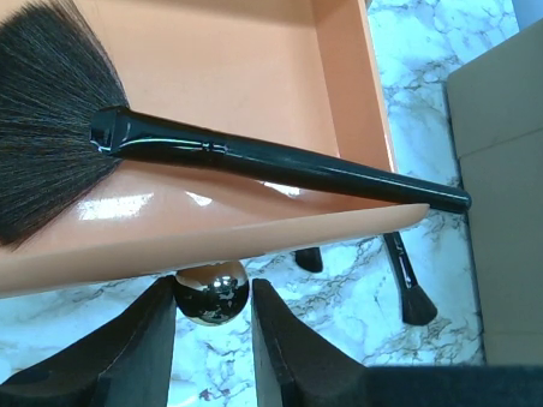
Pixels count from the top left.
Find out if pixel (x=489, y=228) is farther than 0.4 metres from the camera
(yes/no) yes
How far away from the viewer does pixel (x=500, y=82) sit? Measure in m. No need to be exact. 0.52 metres
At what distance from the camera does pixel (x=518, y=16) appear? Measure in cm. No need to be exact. 75 centimetres
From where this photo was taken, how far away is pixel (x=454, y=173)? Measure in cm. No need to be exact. 57 centimetres
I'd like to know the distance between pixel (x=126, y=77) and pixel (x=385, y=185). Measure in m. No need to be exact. 0.10 metres
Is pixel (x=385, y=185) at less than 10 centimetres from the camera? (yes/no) no
